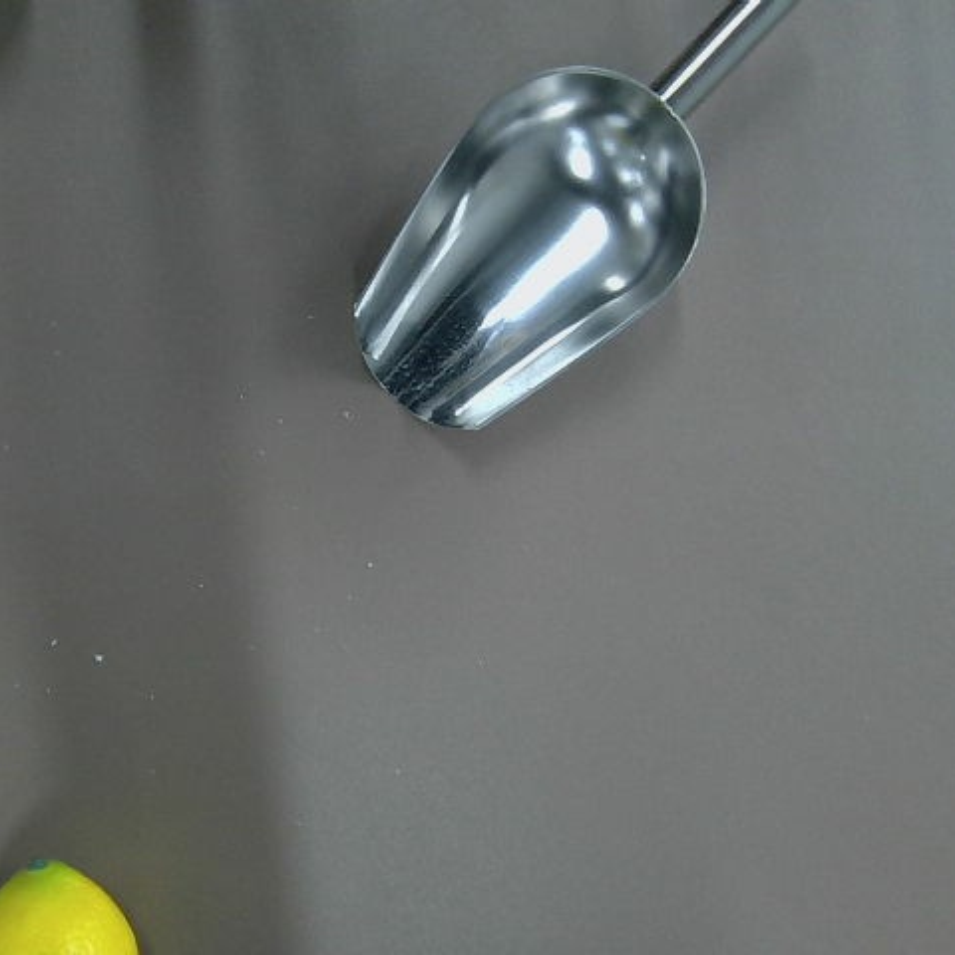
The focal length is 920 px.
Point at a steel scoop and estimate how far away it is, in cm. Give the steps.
Position in the image: (540, 239)
Opposite edges: (482, 116), (684, 267)
Size in the image = sqrt((684 - 482)^2 + (267 - 116)^2) = 252 px
True size ≈ 9.5 cm
Depth = focal length * true size / size in the image = 920 * 9.5 / 252 = 34.7 cm
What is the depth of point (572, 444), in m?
0.384
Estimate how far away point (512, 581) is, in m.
0.384
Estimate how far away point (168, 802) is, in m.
0.384
